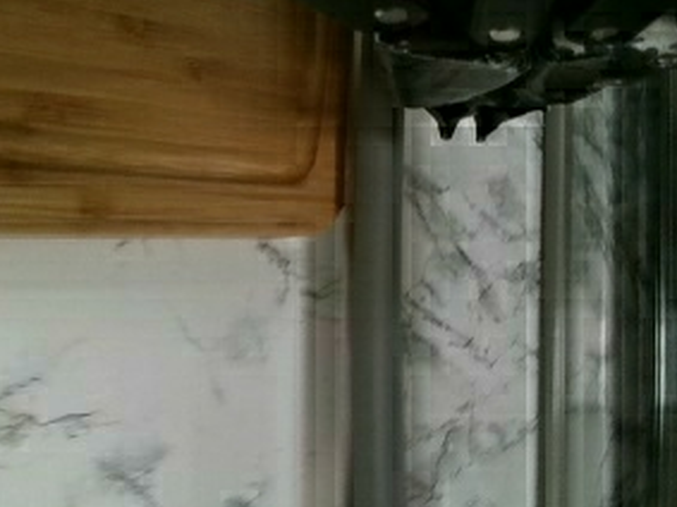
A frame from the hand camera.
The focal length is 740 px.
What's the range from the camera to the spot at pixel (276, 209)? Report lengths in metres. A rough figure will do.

Roughly 0.21 m.

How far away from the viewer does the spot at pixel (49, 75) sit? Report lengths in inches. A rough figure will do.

It's about 7 in away.

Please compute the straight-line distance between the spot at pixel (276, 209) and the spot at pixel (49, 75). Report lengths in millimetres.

That's roughly 68 mm.

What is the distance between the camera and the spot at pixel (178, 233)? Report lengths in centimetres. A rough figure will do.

Roughly 19 cm.

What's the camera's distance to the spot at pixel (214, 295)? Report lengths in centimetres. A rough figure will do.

22 cm from the camera.

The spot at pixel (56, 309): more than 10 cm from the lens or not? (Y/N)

Y.

